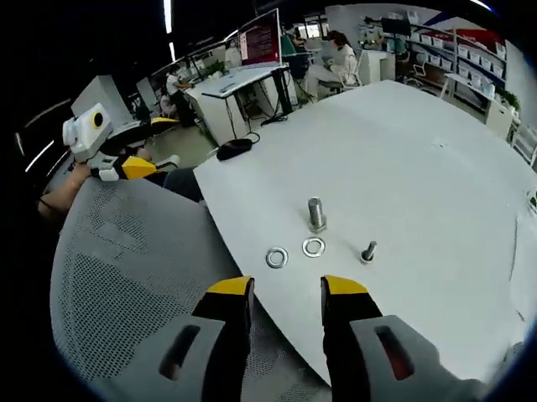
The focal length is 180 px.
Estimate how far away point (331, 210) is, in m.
0.297
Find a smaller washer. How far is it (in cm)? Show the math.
Location: (314, 239)
Edge pixels: (302, 247), (325, 247)
Span in pixels = 325 - 302 = 23 px
Real span ≈ 3.5 cm
Depth = focal length * real span / span in pixels = 180 * 3.5 / 23 = 27.4 cm
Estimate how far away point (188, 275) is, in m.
0.212
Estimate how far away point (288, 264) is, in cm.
25.5
